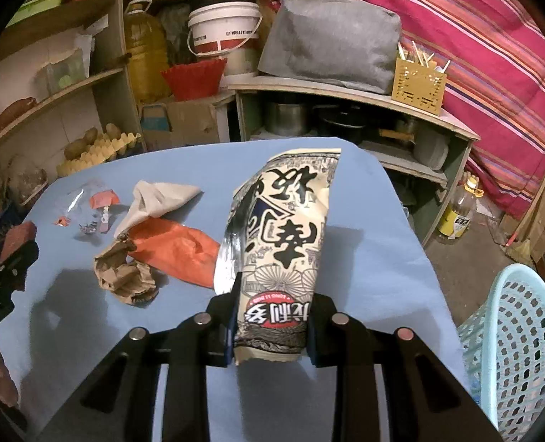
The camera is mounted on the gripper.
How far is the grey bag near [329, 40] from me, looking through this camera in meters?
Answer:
Approx. 0.471 m
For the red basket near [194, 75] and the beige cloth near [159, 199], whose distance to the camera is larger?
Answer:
The red basket
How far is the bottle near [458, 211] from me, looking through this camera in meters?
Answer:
Approx. 0.705 m
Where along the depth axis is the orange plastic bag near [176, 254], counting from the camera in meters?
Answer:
Approx. 0.186 m
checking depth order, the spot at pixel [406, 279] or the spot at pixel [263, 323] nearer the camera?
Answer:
The spot at pixel [263, 323]
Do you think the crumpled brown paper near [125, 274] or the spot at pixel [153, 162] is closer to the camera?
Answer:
The crumpled brown paper near [125, 274]
